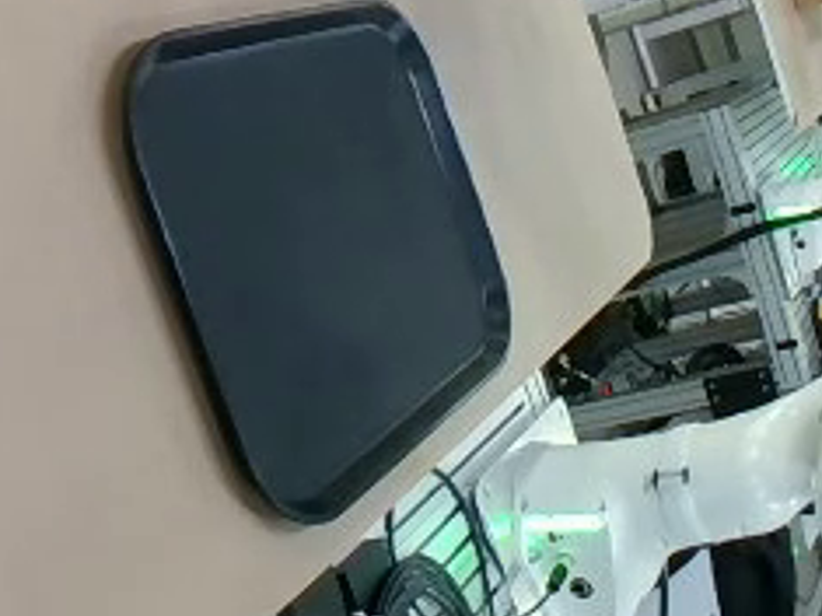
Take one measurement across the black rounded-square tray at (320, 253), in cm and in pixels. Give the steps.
Physical size ≈ 26.7 cm
Edges: (245, 23), (398, 459)
Size in the image = √((398 - 245)² + (459 - 23)²) = 462 px
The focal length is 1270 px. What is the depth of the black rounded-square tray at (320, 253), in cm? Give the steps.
Distance from the camera = focal length × physical size / size in the image = 1270 × 26.7 / 462 = 73.4 cm
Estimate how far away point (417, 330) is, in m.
0.796
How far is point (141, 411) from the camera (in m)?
0.570
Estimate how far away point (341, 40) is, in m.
0.797
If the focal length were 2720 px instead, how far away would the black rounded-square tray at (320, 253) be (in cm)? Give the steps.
Distance from the camera = focal length × physical size / size in the image = 2720 × 26.7 / 462 = 157.2 cm
